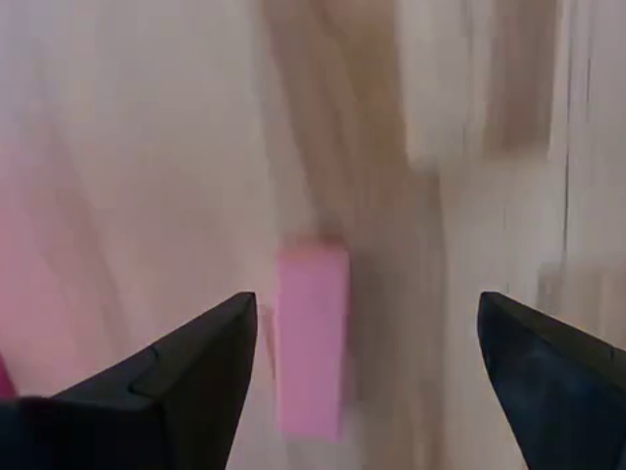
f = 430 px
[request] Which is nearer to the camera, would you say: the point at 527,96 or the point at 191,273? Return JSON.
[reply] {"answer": "point at 527,96"}
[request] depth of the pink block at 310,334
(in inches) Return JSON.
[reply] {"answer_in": 5.8}
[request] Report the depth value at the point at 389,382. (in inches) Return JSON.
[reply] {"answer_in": 6.6}
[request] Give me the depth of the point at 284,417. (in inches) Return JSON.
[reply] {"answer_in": 6.4}
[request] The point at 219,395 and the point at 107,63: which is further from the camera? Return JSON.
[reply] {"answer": "point at 107,63"}
